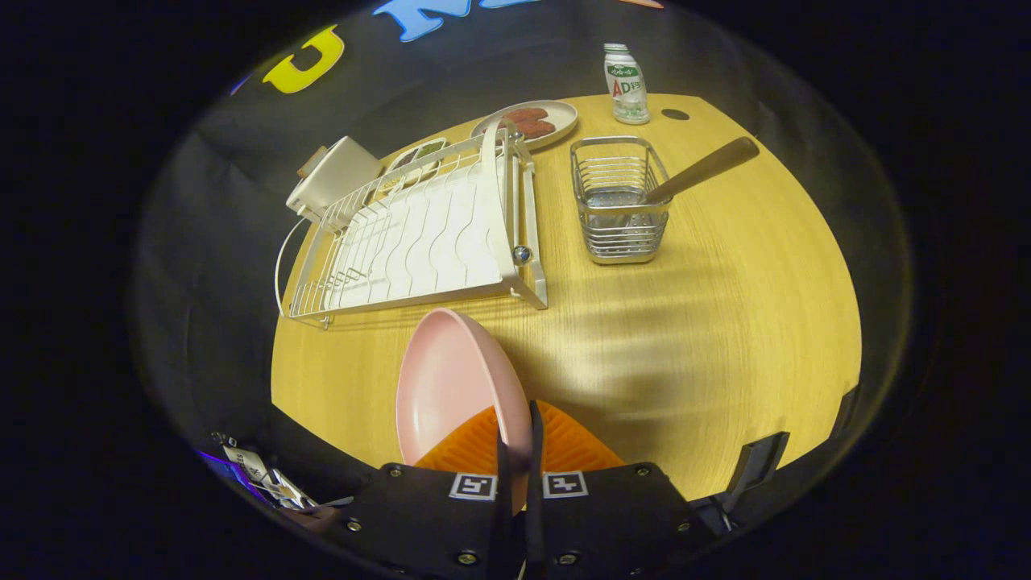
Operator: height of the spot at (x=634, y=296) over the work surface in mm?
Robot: 0 mm.
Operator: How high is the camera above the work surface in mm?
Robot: 226 mm.
